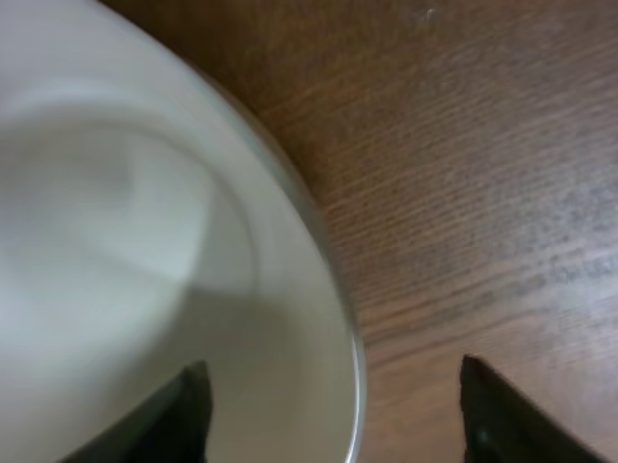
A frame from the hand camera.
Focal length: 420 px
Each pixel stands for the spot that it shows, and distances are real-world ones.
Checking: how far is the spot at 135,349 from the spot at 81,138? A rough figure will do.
85 mm
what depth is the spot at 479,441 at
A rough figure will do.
76 mm
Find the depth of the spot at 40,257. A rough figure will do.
160 mm
